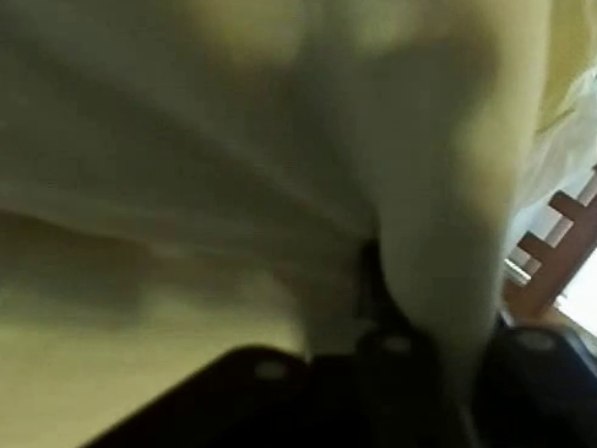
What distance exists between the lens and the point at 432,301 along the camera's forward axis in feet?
0.46

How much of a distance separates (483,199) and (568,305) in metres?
1.98

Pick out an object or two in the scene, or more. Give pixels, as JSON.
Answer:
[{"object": "pillow", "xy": [22, 30]}]

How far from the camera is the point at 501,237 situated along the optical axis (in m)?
0.13

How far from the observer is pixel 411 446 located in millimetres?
98

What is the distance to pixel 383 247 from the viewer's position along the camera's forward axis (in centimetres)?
14.4

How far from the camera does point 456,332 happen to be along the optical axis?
0.460 feet

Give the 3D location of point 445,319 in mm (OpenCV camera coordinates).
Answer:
(22, 14, 138)

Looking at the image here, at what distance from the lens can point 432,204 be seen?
134 mm

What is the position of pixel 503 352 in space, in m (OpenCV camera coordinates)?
(0.029, 0.018, 0.128)

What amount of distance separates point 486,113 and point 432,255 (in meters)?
0.02

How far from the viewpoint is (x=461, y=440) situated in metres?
0.10

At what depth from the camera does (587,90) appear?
135.6 cm
